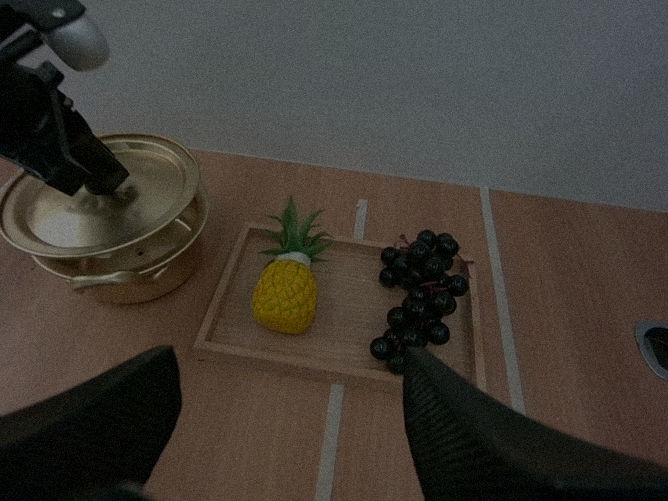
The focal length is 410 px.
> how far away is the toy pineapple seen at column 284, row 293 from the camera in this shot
35.1 centimeters.
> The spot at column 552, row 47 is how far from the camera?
41.1 centimeters.
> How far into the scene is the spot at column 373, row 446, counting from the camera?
33.7 centimeters.
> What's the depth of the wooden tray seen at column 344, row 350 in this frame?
38.2 centimeters.
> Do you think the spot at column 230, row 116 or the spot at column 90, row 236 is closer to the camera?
The spot at column 90, row 236.
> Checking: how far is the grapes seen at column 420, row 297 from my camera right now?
37.6 centimeters.
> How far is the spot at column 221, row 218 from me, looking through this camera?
49.4 centimeters.
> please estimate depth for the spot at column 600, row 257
48.8 centimeters.
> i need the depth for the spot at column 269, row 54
45.7 centimeters.
